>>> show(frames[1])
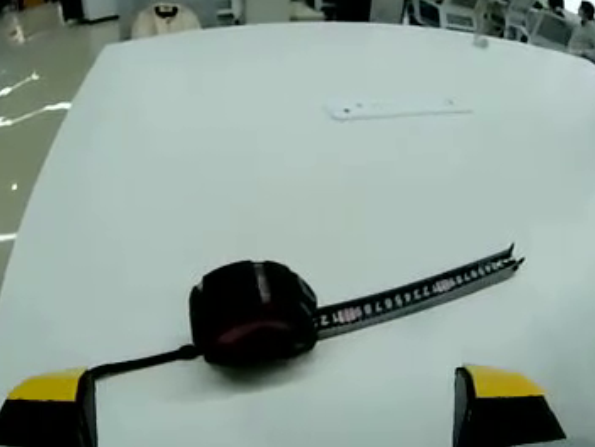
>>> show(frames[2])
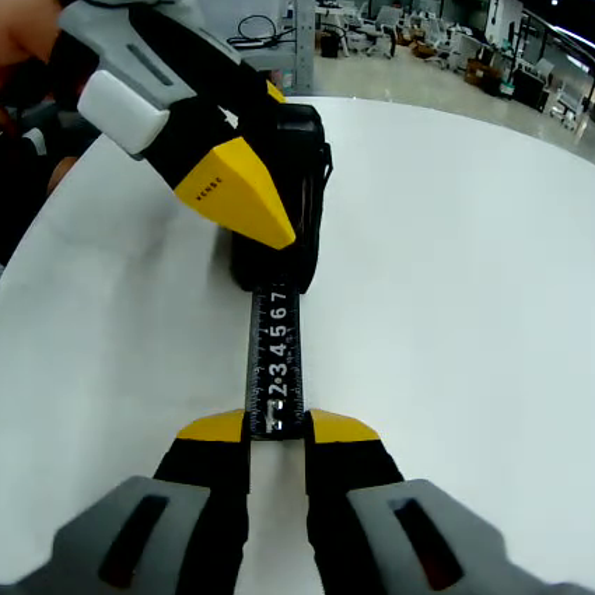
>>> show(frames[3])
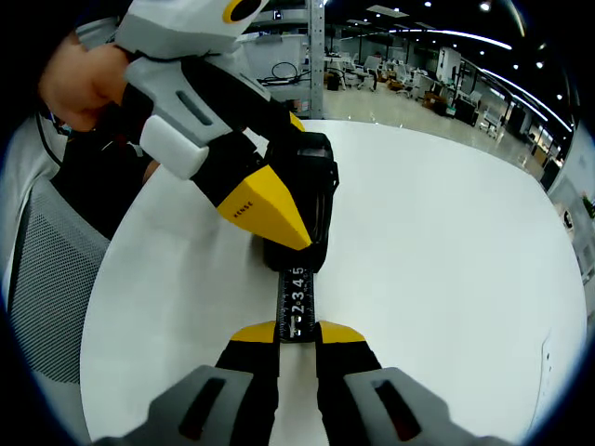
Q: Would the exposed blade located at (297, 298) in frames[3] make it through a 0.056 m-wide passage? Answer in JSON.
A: {"value": true}
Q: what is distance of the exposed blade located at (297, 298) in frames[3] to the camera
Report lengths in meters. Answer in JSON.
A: {"value_m": 0.121}
